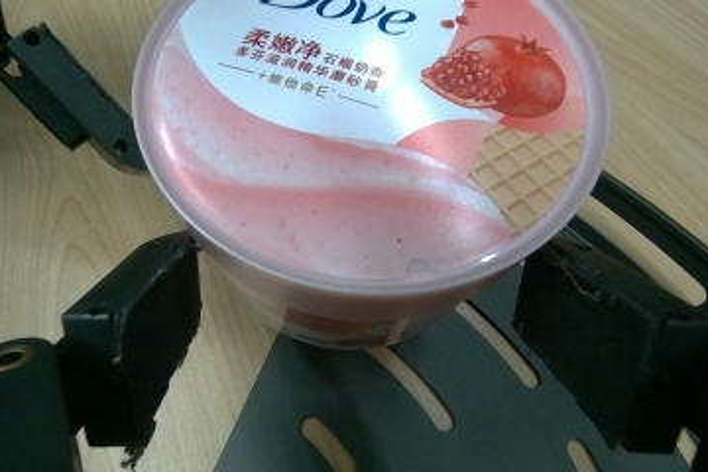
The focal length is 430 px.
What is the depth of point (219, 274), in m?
0.191
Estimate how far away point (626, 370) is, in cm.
6.4
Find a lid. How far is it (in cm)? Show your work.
Position in the image: (372, 132)
Edges: (142, 145), (606, 145)
Span in the image = 606 - 142 = 464 px
Physical span ~ 7.9 cm
Depth = focal length * physical span / span in the image = 430 * 7.9 / 464 = 7.3 cm
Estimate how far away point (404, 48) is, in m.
0.079
